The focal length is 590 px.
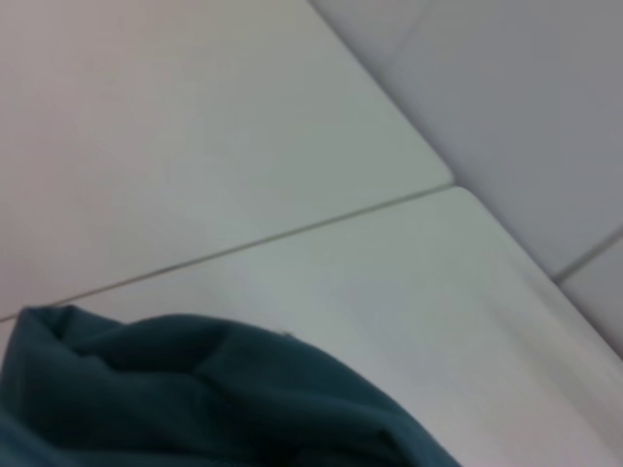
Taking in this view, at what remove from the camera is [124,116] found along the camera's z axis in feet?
1.85

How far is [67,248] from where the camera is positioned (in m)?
0.45

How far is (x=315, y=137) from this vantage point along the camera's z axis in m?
0.70

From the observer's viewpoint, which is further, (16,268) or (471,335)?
(471,335)

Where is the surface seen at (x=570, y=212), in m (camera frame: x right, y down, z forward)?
(0.316, -0.029, 0.710)

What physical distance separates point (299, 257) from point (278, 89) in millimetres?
260

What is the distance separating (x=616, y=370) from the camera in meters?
0.69

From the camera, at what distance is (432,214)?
27.99 inches

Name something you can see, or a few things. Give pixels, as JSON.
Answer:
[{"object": "blue shirt", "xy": [194, 399]}]

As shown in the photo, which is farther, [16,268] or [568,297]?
[568,297]

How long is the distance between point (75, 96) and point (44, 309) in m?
0.23

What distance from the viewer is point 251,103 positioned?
0.68 meters

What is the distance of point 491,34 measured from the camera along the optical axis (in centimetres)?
72.6

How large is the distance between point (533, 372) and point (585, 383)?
0.244 ft

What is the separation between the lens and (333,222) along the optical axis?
0.61m

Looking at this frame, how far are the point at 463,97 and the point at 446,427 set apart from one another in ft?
1.44

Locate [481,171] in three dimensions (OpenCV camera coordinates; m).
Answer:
(0.230, -0.086, 0.778)

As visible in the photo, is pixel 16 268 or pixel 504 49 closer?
pixel 16 268
